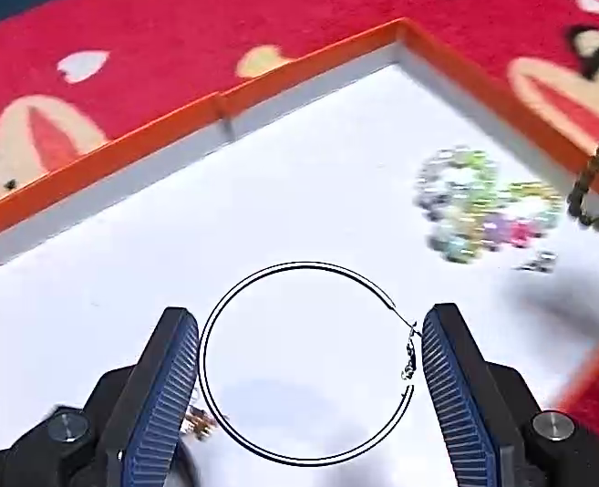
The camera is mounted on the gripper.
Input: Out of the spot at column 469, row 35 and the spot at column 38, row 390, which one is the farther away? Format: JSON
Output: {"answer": "spot at column 469, row 35"}
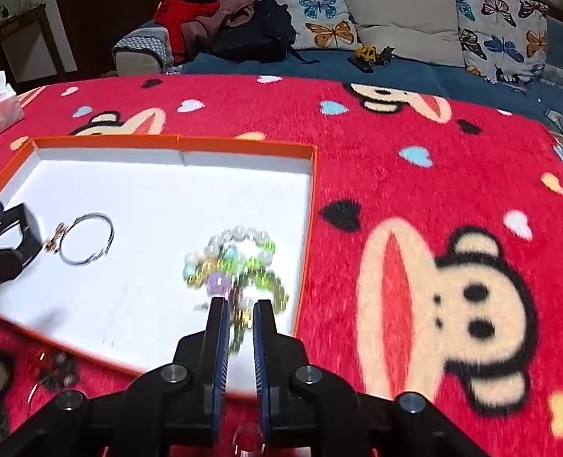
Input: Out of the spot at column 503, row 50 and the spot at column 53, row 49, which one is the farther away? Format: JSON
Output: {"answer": "spot at column 53, row 49"}
